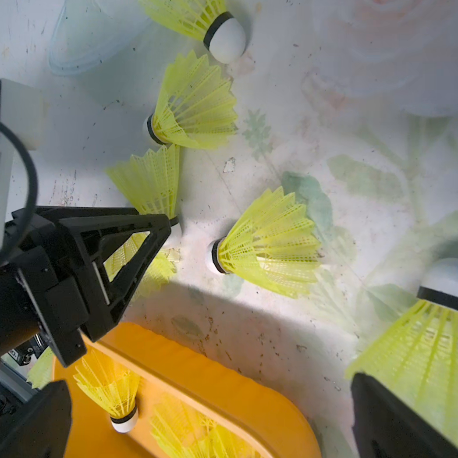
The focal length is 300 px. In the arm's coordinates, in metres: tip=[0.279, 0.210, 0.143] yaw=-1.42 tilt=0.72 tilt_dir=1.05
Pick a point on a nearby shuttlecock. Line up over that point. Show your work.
Nearby shuttlecock: pixel (437, 360)
Going straight down, the gripper lands at: (312, 292)
Gap right in the picture ~ 0.066 m
Gap up in the picture ~ -0.011 m
Picture right, in the arm's axes = (cos(yaw), sin(yaw)) = (cos(-1.42), sin(-1.42)) = (0.150, -0.989)
Picture up, in the arm's axes = (-sin(yaw), cos(yaw)) = (0.989, 0.150)
Move = gap right * picture right + gap up * picture up = 0.066 * (0.150, -0.989) + (-0.011) * (0.989, 0.150) = (-0.001, -0.067) m
Target = tip + move = (0.279, 0.210) + (-0.001, -0.067) = (0.278, 0.143) m
Length of the move = sqrt((-0.001)**2 + (-0.067)**2) = 0.067 m
Lined up already (within 0.02 m)? 0.067 >= 0.02, so no
